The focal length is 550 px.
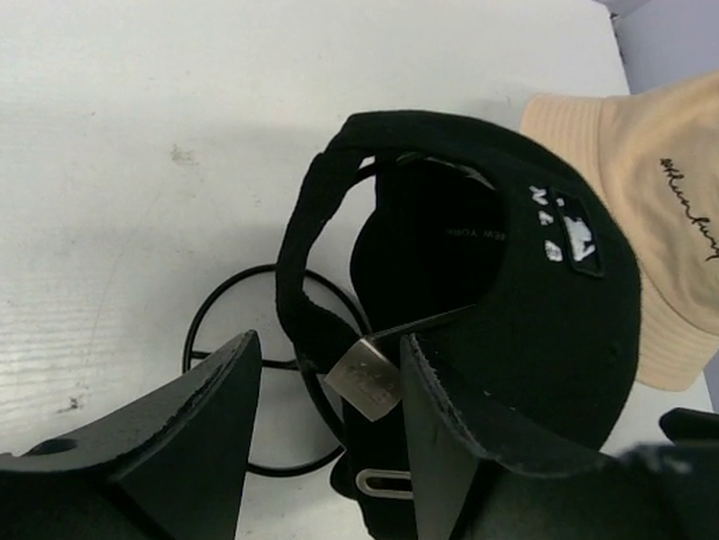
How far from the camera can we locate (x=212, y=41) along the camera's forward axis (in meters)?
0.402

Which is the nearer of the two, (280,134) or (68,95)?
(68,95)

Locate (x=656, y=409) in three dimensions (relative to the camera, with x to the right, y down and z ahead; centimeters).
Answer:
(33.3, 15.6, 61.1)

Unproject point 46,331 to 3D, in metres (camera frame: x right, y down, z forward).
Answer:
(-0.175, 0.034, 0.301)

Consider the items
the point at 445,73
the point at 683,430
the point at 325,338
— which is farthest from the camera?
the point at 445,73

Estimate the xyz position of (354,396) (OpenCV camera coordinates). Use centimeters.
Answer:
(-0.2, 4.1, 17.9)

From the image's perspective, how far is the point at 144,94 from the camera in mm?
364

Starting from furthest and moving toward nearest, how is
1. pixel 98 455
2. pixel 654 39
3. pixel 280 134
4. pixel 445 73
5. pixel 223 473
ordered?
pixel 654 39
pixel 445 73
pixel 280 134
pixel 223 473
pixel 98 455

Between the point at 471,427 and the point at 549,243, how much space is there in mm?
107

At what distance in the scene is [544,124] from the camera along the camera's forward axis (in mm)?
437

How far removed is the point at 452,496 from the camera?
77mm

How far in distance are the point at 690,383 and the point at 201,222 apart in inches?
15.70

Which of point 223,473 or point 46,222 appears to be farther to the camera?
point 46,222

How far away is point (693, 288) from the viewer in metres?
0.381

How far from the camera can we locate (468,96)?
54.8cm

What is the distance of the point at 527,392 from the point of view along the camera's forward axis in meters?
0.179

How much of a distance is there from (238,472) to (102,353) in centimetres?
22.9

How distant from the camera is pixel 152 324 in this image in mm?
334

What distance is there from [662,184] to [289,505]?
33.4 cm

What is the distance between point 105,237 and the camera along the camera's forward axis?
1.082 ft

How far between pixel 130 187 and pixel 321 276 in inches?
5.64

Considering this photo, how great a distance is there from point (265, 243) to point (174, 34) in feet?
0.529

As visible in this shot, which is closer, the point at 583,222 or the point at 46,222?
the point at 583,222
